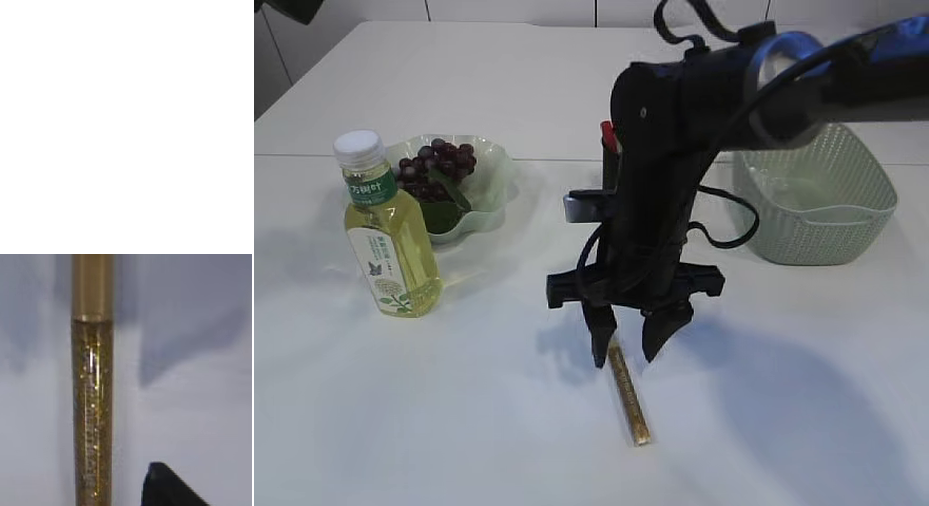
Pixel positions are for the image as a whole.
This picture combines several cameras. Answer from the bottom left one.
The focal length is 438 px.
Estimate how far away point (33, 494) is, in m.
0.19
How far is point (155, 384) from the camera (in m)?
0.16
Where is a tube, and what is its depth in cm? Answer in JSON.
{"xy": [92, 375], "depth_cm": 14.9}
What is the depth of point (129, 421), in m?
0.17
